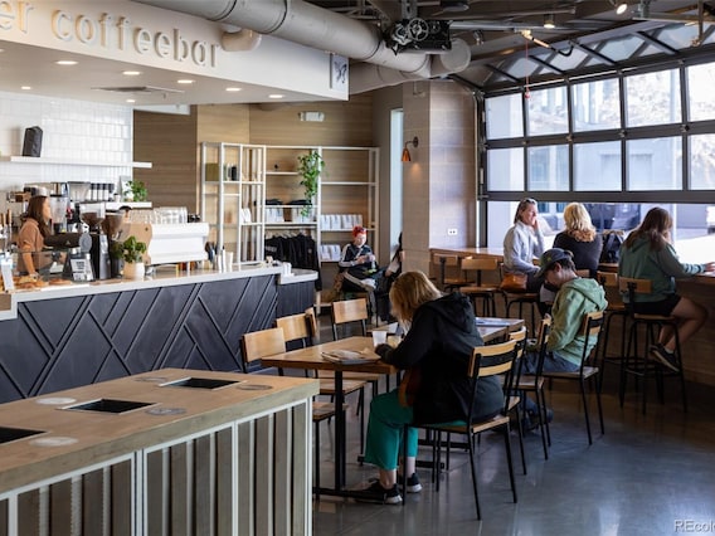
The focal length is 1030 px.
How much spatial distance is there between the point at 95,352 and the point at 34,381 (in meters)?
0.67

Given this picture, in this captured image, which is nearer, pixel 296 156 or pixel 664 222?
pixel 664 222

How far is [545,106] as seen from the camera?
12.2m

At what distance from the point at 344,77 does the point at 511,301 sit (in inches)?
112

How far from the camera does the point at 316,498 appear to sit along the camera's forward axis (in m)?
5.76

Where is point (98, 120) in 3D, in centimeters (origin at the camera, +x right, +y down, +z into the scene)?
(-277, -158, 1106)

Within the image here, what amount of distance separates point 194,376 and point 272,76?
5.61 metres

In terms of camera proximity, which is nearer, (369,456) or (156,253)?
(369,456)

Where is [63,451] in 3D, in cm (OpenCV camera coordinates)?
(-85, 53, 298)

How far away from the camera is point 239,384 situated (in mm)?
4080

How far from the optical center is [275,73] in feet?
30.9

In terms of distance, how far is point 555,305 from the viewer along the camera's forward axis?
24.2 feet

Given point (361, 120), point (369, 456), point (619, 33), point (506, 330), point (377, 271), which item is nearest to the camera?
point (369, 456)

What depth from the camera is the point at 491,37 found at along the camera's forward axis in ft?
35.8

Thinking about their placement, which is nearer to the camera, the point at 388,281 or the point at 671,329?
the point at 671,329

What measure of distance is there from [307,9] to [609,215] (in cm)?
464

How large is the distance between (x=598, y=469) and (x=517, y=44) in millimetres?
6085

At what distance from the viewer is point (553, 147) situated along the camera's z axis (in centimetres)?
1214

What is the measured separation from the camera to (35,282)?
7064 mm

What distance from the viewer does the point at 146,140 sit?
14.0 m

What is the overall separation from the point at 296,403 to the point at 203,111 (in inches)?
407

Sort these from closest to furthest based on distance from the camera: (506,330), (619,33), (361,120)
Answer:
1. (506,330)
2. (619,33)
3. (361,120)

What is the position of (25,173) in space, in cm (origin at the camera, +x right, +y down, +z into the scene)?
(-325, -93, 1012)
